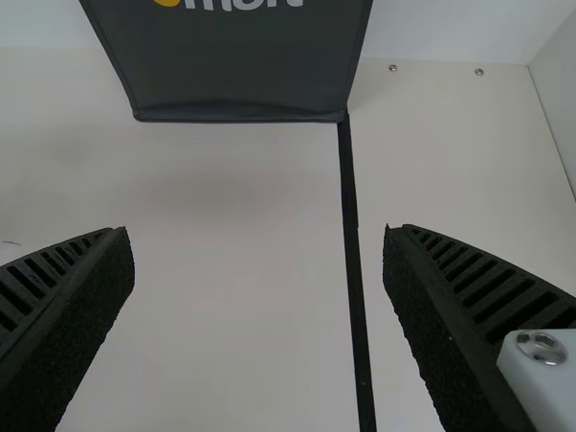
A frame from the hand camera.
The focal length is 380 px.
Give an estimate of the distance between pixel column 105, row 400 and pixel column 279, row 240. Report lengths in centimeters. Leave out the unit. 24.9
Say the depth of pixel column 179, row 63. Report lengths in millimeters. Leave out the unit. 430
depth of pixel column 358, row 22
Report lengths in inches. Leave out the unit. 15.3
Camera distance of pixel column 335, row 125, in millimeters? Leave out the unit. 536
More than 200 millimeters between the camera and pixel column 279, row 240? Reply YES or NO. YES
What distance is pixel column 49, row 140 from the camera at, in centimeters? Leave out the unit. 50.2
